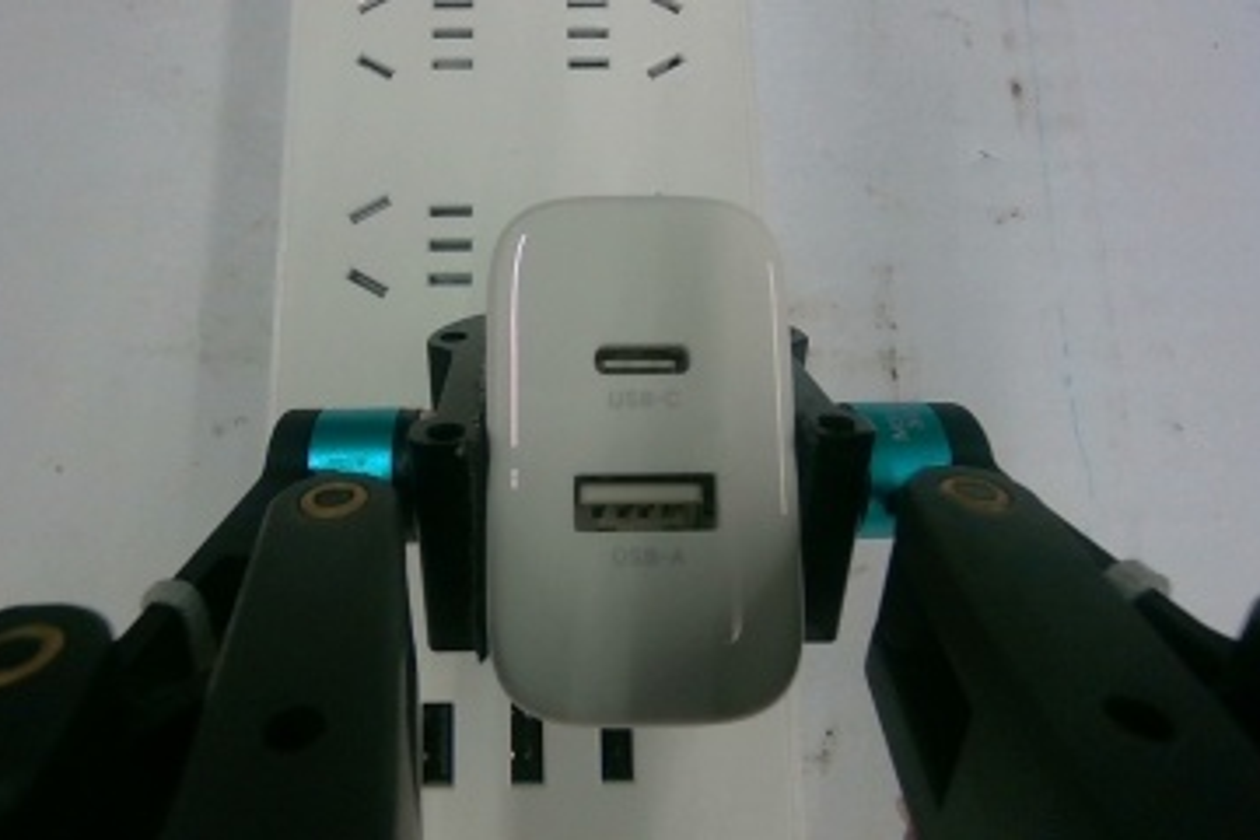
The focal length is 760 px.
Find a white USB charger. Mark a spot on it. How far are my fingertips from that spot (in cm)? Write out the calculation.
Where the fingertips would meet: at (609, 463), depth ~ 11.2 cm
White USB charger: at (642, 463), depth ~ 8.5 cm
Ahead = object depth - fingertip depth = 8.5 - 11.2 = -2.7 cm
Right of the fingertips ~ 0.2 cm
Down from the fingertips ~ -0.2 cm
Total distance = sqrt(ahead**2 + right**2 + down**2) = sqrt((-2.7)**2 + 0.2**2 + (-0.2)**2) = 2.7 cm
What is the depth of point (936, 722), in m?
0.07
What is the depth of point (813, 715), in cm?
14.9
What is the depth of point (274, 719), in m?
0.05
